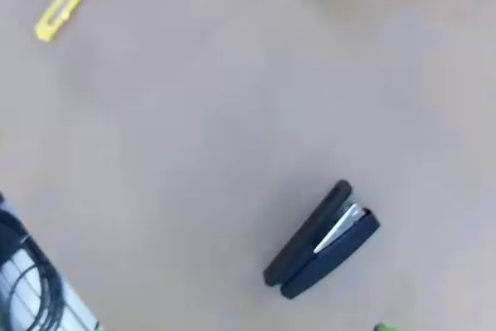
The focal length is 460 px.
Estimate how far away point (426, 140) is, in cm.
42.6
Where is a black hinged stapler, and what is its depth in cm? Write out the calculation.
Location: (339, 225)
Edges: (277, 285), (358, 205)
Size in pixels = √((358 − 277)² + (285 − 205)²) = 114 px
Actual size ≈ 10.5 cm
Depth = focal length × actual size ÷ size in pixels = 460 × 10.5 ÷ 114 = 42.4 cm
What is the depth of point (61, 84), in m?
0.435
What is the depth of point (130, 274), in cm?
45.0
